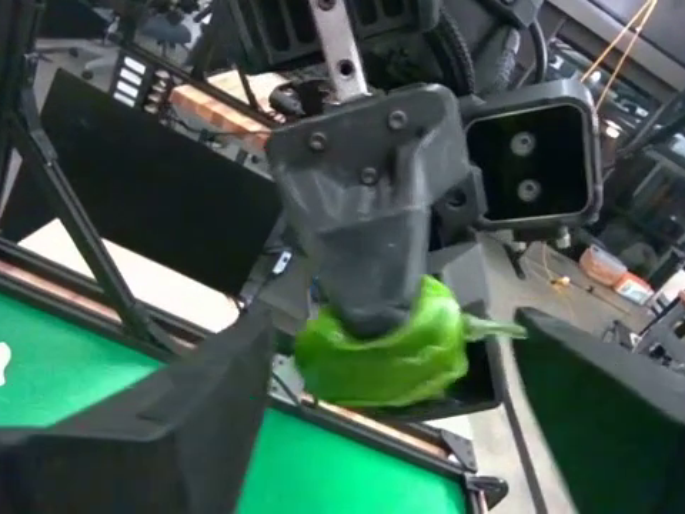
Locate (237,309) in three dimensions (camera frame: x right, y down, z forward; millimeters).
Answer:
(-166, 83, 749)

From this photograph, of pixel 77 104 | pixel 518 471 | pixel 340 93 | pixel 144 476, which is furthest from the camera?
pixel 518 471

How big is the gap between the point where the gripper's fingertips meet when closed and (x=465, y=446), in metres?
0.696

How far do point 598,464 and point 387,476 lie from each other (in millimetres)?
615

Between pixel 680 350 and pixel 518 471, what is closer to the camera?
pixel 518 471

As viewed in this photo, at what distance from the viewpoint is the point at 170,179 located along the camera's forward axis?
145.6 cm

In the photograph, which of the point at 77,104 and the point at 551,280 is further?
the point at 551,280

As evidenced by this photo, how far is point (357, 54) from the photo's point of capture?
5.26 inches

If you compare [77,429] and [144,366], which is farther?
[144,366]

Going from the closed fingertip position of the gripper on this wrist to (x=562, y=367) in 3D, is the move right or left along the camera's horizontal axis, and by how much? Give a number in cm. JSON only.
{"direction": "right", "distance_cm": 2.6}

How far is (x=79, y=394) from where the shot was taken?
52.3 cm

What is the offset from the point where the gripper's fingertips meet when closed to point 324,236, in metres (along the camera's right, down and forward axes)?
(-0.019, -0.023, 0.003)

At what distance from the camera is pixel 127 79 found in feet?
4.797

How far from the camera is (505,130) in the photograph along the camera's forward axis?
16.2cm

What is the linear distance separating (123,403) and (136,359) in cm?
58.7

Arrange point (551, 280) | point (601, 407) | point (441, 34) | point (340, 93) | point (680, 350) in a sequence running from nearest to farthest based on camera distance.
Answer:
point (601, 407), point (340, 93), point (441, 34), point (680, 350), point (551, 280)

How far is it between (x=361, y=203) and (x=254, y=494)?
0.501m

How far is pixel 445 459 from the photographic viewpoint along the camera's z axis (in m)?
0.684

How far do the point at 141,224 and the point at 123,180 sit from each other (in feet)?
0.482

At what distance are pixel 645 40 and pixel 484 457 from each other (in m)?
3.523

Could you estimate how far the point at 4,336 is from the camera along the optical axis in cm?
53.7

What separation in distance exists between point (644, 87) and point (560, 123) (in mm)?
4472

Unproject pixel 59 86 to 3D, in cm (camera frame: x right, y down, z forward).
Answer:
(-84.7, -51.1, 141.0)

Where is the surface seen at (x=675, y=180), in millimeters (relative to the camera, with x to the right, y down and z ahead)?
(3123, -715, 4182)

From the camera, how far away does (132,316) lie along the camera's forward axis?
0.578 meters

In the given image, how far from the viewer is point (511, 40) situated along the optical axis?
200mm

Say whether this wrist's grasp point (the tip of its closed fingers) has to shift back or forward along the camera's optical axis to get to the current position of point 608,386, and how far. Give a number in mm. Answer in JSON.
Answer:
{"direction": "back", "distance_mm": 37}
